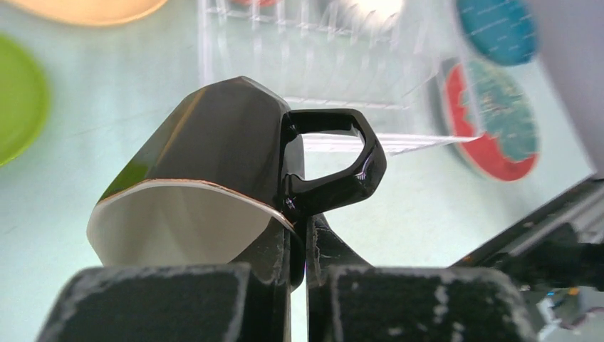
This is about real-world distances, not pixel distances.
1. Between pixel x=491, y=120 and pixel x=202, y=157, what's the distance?
roughly 55.4 centimeters
2. how far is it pixel x=299, y=181 to pixel x=568, y=260
roughly 52.9 centimeters
3. does pixel x=299, y=181 sit closer to the lens than pixel x=422, y=251 does
yes
4. how far away is pixel x=202, y=157 from the camera in this shot
roughly 11.0 centimeters
5. I want to know how far pixel x=491, y=120 is from the camera.
roughly 52.3 centimeters
6. Which is the more faraway one, pixel x=568, y=260 or pixel x=165, y=164?
pixel x=568, y=260
7. distance camera pixel x=295, y=167
roughly 14.1 centimeters
